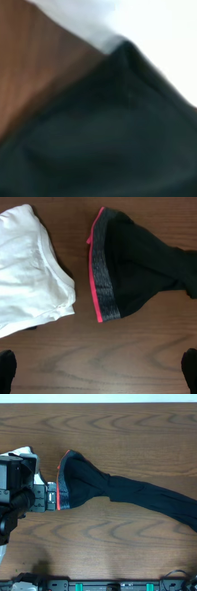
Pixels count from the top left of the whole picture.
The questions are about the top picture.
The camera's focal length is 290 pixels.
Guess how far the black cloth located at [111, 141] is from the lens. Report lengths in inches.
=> 6.9 in
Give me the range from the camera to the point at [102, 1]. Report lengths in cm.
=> 15.0 cm
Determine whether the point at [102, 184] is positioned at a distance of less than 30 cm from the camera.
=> Yes
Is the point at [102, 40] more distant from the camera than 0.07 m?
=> Yes
